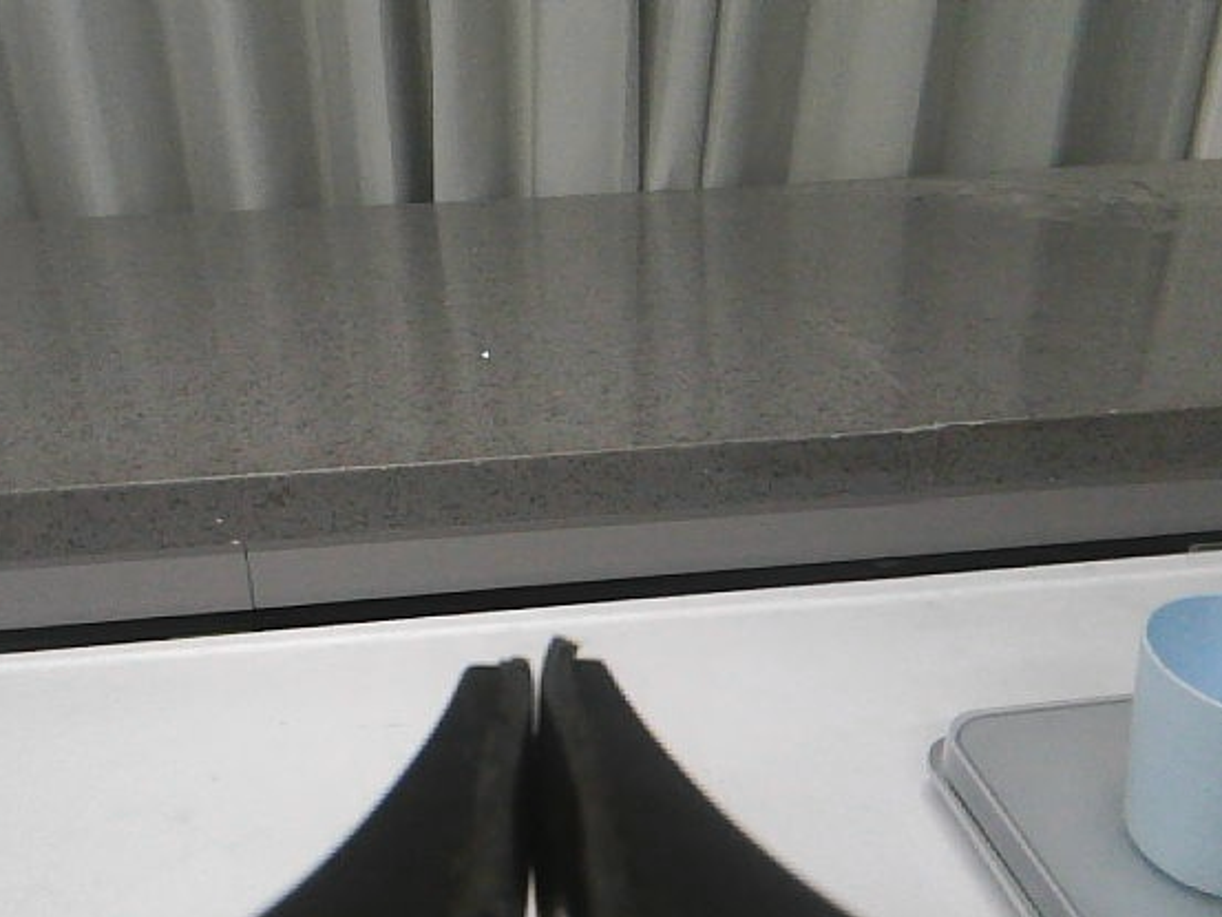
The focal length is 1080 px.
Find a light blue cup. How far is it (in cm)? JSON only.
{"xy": [1181, 794], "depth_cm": 35.4}
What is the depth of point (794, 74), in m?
1.144
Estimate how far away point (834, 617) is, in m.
0.582
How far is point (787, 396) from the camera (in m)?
0.613
